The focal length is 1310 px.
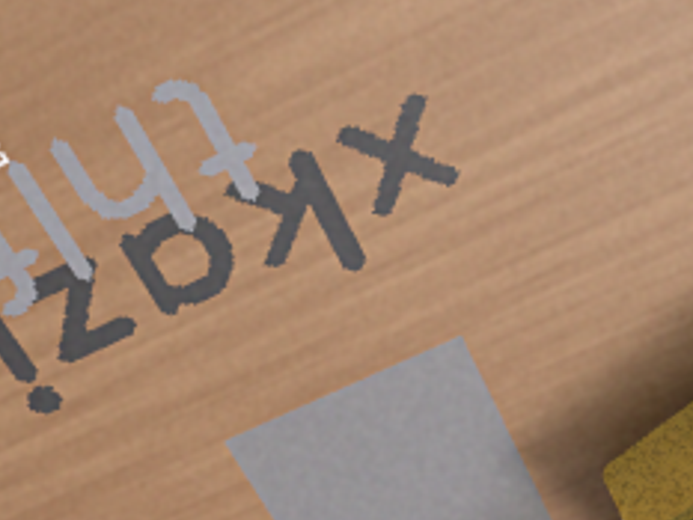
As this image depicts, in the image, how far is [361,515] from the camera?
0.895ft

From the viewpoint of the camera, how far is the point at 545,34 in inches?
8.95

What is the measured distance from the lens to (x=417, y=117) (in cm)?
23.1

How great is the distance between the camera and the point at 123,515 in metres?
0.265

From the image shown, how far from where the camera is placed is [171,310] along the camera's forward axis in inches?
9.57

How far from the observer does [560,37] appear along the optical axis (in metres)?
0.228

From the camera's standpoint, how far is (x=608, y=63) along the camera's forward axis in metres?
0.232
